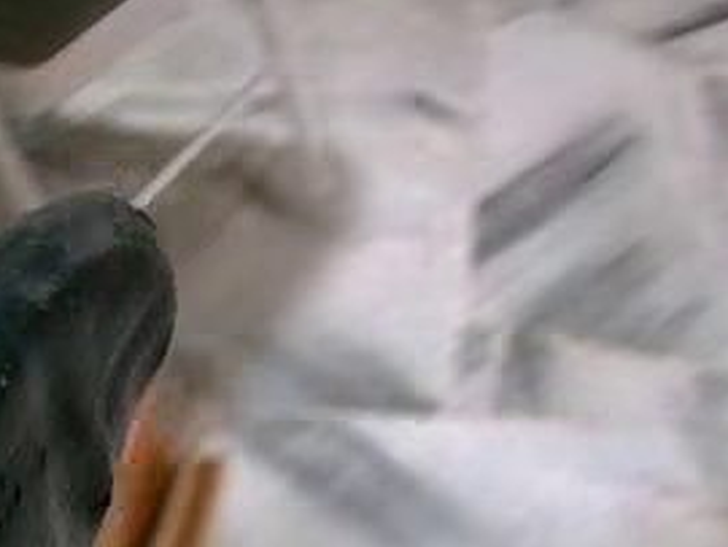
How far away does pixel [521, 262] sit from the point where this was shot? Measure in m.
1.262 meters
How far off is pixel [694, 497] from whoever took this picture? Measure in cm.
101.8 centimeters
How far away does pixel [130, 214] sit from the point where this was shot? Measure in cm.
9.8 centimeters
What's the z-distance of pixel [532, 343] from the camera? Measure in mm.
1169 millimeters
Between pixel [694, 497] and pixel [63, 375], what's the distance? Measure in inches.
39.9 inches
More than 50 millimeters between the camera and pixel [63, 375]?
yes
